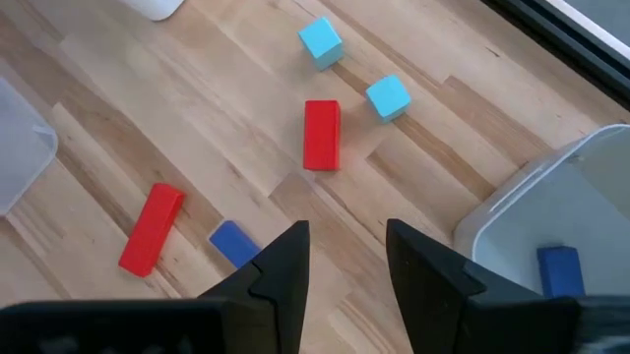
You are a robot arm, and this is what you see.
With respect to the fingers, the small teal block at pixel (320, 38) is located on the left.
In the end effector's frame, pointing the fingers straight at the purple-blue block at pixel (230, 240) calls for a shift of 9.7 centimeters left and 10.6 centimeters down.
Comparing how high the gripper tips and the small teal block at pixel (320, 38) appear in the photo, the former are lower.
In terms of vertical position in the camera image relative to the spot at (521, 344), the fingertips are further up.
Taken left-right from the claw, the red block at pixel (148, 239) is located 18.1 centimeters left.
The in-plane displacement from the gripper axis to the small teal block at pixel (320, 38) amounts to 1.2 centimeters left and 7.3 centimeters up.
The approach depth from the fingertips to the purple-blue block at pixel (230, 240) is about 16.6 centimeters.
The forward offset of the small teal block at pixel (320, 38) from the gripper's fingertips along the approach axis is 21.7 centimeters.
